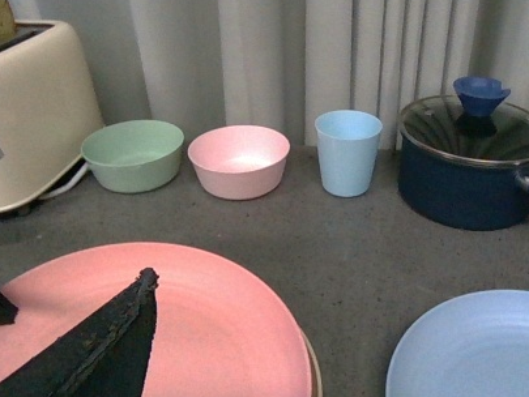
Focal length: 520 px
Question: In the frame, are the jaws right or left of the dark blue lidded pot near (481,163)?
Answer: left

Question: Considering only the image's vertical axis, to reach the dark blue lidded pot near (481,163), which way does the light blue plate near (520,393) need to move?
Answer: up

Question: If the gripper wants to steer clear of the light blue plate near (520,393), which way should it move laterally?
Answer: left

